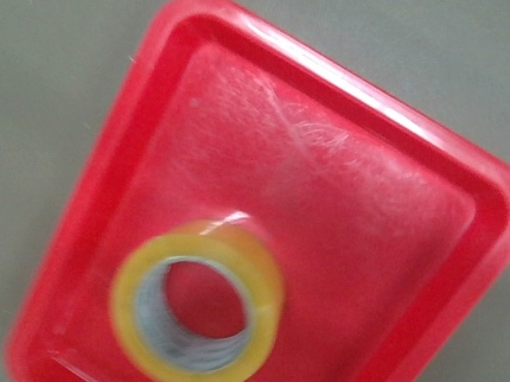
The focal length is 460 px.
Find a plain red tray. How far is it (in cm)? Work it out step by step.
Location: (388, 218)
Opposite edges: (82, 176), (417, 374)
Size in the image = √((417 - 82)² + (374 - 176)²) = 389 px
Actual size ≈ 26.3 cm
Distance = focal length · actual size / size in the image = 460 · 26.3 / 389 = 31.1 cm
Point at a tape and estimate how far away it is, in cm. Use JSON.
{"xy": [189, 361], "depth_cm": 32.2}
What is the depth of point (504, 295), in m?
0.315
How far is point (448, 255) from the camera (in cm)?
31.0
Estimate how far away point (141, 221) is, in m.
0.351
